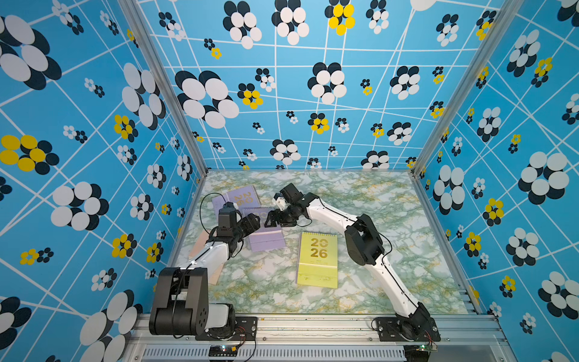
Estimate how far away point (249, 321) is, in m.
0.764
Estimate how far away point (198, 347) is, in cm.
72.7
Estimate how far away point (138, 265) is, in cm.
76.8
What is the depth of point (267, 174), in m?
1.206
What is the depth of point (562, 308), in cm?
58.0
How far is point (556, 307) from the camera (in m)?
0.593
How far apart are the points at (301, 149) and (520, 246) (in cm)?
91.1
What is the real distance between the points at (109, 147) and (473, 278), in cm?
133.7
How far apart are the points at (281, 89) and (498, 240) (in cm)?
97.9
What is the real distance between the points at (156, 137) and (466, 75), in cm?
122.0
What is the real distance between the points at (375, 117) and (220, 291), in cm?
98.7
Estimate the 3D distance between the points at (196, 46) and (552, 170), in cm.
117.0
